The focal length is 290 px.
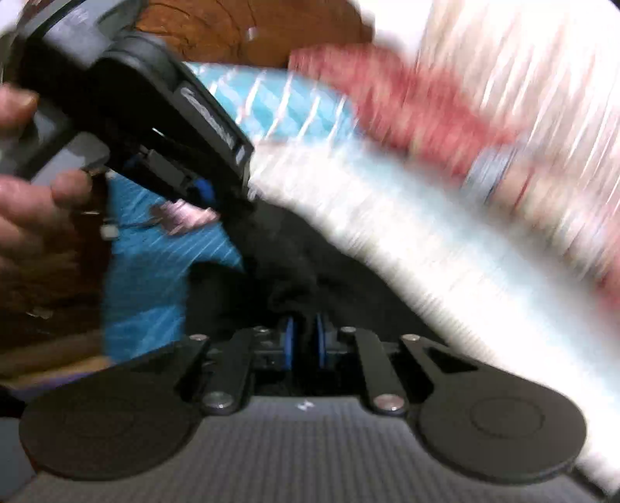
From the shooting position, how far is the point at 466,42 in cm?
92.8

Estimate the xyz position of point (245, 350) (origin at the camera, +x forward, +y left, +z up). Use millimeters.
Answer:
(79, 17, -30)

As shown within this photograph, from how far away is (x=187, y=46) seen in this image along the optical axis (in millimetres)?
674

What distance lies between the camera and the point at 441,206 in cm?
53.3

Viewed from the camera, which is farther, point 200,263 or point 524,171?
point 524,171

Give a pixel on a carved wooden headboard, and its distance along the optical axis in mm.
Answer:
[232, 35], 713 mm

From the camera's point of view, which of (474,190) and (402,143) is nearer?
(474,190)

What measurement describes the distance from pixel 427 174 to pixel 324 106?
0.317 m

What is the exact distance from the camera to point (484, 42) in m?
0.862

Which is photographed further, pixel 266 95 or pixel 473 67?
pixel 473 67

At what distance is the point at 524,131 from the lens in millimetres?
710

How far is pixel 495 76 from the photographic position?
0.896m

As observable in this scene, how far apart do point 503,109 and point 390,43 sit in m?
0.586

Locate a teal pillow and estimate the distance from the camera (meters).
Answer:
[279, 104], 0.614 meters

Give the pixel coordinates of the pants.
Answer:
(310,263)

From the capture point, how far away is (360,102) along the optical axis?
75.2cm

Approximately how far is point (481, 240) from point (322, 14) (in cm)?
92.1

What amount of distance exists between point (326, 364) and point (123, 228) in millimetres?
287

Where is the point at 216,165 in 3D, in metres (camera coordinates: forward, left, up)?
(0.139, 0.046, 0.043)

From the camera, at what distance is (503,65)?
0.846m
